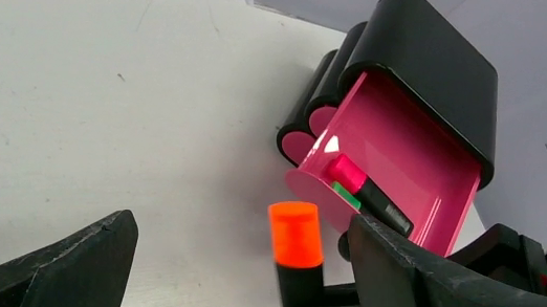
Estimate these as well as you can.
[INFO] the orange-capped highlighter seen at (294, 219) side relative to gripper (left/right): Right.
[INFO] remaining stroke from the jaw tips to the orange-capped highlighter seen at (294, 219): 0.035 meters.
